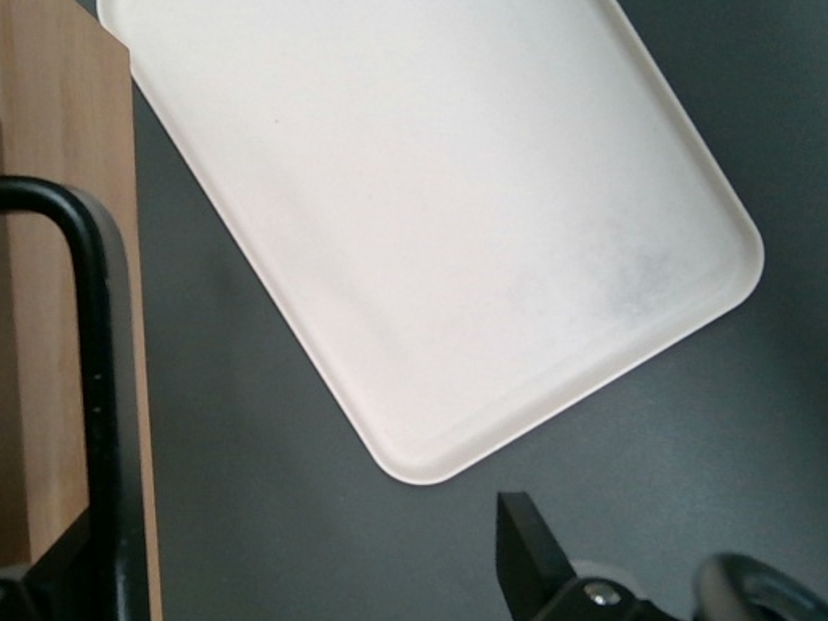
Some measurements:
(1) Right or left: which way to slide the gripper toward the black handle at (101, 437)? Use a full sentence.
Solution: To reach the black handle at (101, 437), the hand has to go left.
